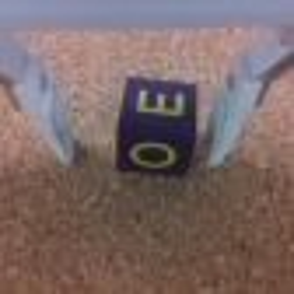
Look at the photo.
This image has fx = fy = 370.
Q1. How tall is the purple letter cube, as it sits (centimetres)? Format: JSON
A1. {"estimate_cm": 3.4}

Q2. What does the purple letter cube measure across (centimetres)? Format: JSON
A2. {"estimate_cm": 3.3}

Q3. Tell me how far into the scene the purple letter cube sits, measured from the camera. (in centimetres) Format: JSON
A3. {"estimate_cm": 16.7}

